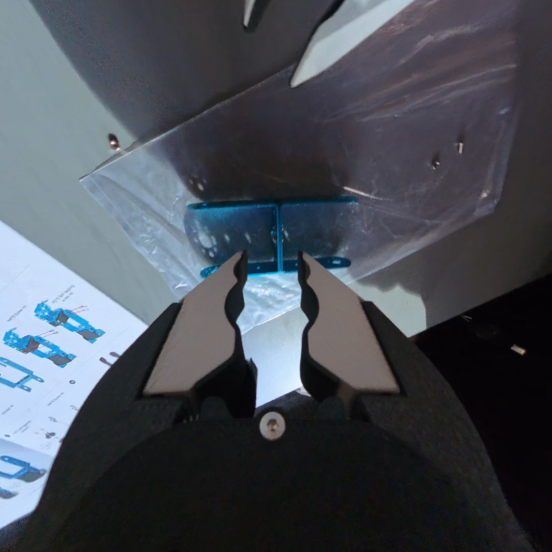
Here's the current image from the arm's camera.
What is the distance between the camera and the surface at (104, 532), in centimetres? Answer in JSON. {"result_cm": 3.8}
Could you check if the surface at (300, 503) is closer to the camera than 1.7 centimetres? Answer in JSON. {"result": false}
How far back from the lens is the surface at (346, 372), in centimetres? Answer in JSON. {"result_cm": 6.7}
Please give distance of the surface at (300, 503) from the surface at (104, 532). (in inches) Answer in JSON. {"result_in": 1.3}
